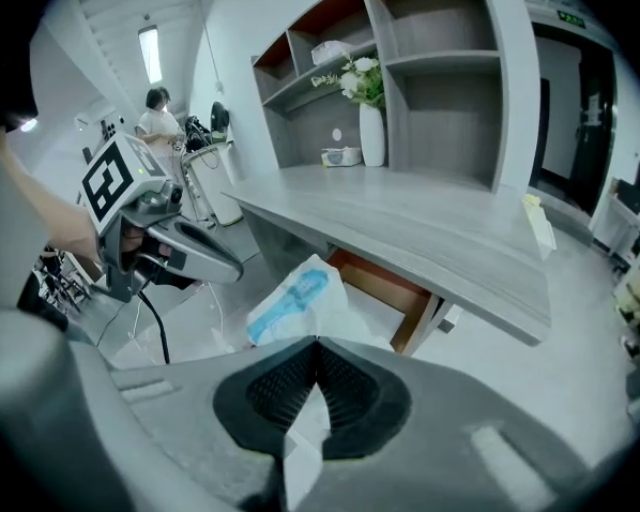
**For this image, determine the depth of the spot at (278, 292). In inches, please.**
Around 5.4 inches

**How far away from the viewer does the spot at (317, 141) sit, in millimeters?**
Around 659 millimeters

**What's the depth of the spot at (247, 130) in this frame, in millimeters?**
Around 1054 millimeters

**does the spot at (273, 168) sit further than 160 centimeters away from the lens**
No

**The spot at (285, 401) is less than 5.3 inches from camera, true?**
Yes

